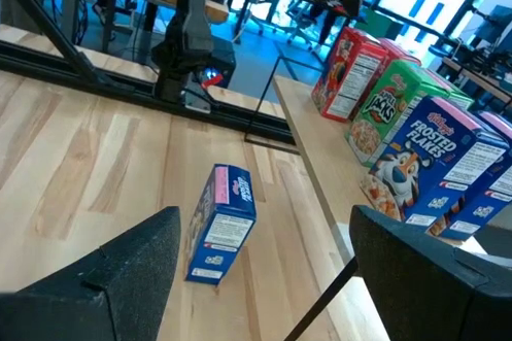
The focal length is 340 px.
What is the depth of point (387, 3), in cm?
432.3
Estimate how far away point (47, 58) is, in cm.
61.2
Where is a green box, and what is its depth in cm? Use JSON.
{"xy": [405, 84], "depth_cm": 38.7}
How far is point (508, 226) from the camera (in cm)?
279.1
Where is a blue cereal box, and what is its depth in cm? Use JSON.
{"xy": [442, 149], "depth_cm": 29.4}
